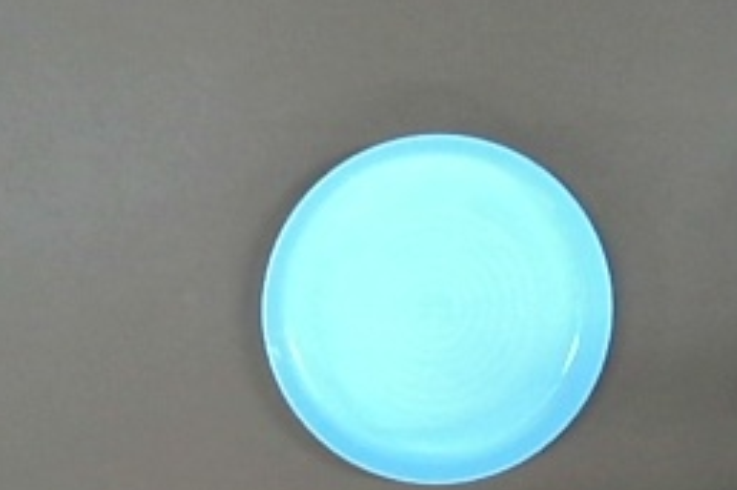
will need to grip the blue plate at [437, 299], how wide is it
(Unit: inches)
7.4
